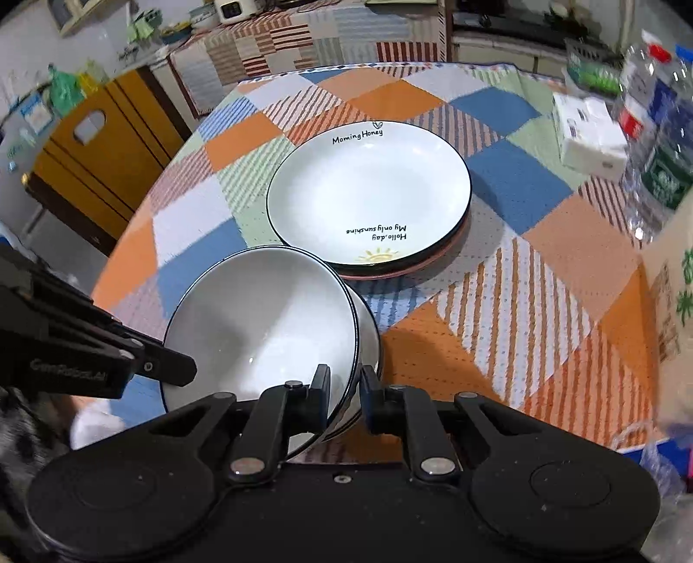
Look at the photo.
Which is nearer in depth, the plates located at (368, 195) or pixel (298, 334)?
pixel (298, 334)

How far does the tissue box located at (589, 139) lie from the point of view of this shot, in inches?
10.8 inches

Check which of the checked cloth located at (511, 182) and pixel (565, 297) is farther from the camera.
the checked cloth located at (511, 182)

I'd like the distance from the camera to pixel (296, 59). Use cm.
113.9 centimeters

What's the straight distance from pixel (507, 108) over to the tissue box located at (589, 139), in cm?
16.4 centimeters

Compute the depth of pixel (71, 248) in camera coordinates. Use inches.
41.4 inches

